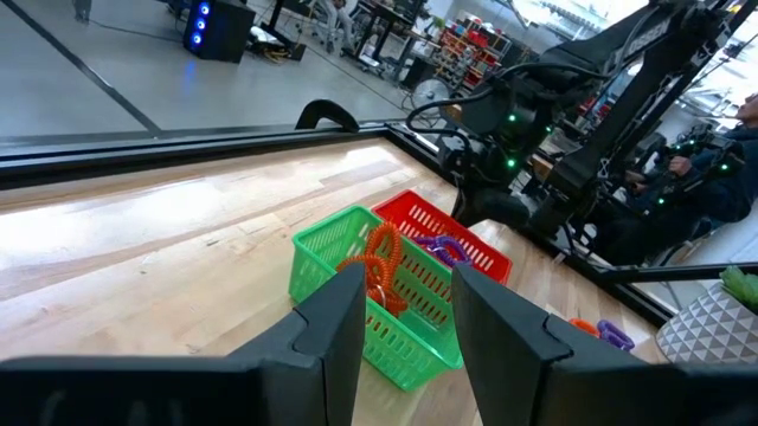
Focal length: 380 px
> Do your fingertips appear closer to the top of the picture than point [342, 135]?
no
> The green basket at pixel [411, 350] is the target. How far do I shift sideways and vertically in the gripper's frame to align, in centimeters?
right by 1.0cm and down by 12.2cm
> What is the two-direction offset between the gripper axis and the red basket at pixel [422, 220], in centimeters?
right by 3.7cm and down by 10.6cm
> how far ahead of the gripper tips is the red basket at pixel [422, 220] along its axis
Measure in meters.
0.336m
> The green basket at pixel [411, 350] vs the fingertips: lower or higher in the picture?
lower
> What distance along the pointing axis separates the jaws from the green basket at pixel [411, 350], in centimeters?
12.1cm
